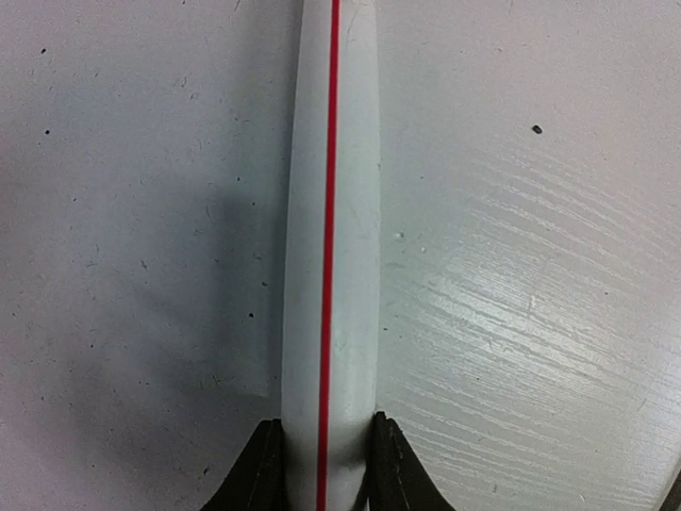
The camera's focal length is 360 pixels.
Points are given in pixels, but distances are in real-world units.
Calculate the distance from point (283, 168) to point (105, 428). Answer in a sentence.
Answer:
That's roughly 116 millimeters.
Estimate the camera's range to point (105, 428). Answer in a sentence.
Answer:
That's 107 millimeters.
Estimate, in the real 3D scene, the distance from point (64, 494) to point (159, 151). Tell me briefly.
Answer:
About 156 millimeters apart.
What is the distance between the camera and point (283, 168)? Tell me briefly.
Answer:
Somewhere near 111 millimeters.
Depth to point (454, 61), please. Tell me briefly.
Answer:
Around 110 millimeters.
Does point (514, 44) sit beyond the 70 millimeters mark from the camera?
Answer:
Yes
